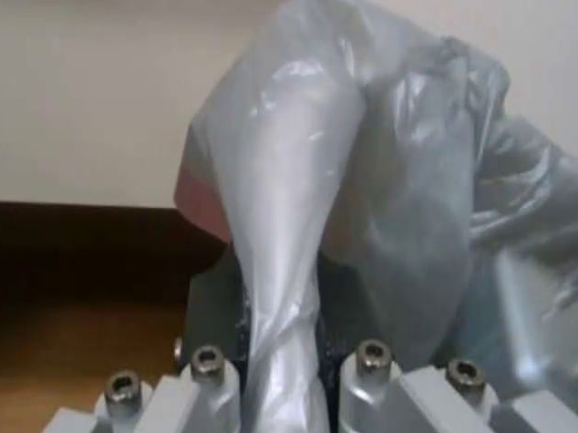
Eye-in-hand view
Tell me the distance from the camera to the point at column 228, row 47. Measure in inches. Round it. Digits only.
12
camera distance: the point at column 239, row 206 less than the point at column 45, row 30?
yes
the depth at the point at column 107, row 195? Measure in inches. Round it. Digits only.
12
